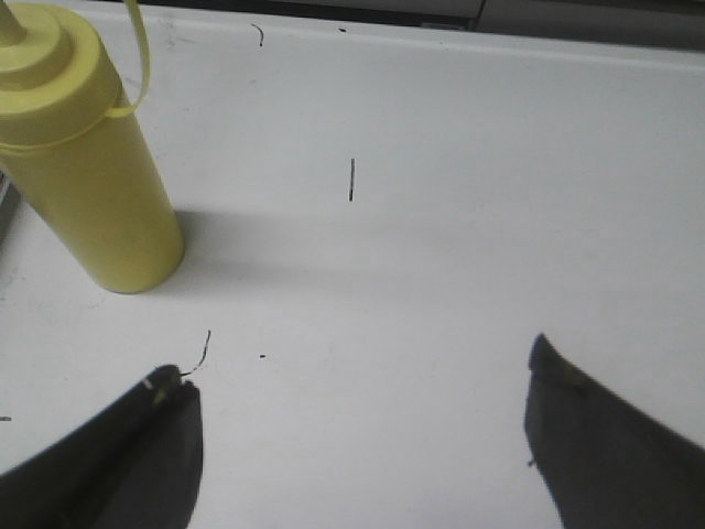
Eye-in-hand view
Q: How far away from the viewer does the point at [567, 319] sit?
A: The depth is 355 mm.
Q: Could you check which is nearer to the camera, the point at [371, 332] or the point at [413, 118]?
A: The point at [371, 332] is in front.
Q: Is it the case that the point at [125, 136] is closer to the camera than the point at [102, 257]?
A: yes
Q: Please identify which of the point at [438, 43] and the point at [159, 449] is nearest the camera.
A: The point at [159, 449] sits closer.
